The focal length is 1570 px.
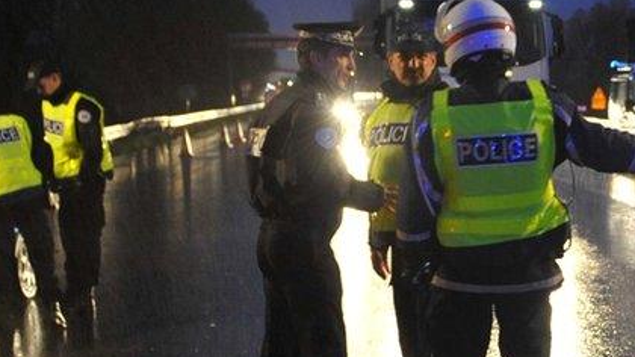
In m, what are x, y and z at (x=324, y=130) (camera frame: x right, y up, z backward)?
(0.03, 0.19, -6.14)

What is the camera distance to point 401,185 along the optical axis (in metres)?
5.52

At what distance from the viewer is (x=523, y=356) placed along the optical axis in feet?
17.6

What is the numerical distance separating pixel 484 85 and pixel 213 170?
25.8 meters

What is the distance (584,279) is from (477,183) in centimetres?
767

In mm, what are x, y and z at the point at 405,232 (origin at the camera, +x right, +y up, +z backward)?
(306, -186, -5430)

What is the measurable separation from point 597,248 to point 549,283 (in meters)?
9.87

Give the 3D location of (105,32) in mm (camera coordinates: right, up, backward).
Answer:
(-8826, 6109, -66688)

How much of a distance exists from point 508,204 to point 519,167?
13cm

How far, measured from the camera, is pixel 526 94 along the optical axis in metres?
5.32

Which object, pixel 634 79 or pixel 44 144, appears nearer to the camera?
pixel 44 144

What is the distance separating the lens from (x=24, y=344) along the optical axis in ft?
34.1

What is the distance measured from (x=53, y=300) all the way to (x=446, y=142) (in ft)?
20.3

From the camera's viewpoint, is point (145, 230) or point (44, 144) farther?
point (145, 230)

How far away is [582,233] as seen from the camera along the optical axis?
16.6m

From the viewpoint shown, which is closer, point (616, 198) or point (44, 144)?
point (44, 144)

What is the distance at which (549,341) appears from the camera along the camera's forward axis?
5.39m

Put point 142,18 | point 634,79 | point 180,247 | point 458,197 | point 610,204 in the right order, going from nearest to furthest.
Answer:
point 458,197, point 180,247, point 610,204, point 634,79, point 142,18

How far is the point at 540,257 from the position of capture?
5.36 meters

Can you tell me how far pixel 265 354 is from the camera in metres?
6.47

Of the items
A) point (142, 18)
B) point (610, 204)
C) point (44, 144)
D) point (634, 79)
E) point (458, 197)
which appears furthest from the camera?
point (142, 18)

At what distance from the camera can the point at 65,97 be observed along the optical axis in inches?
430

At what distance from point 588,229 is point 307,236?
1126 centimetres
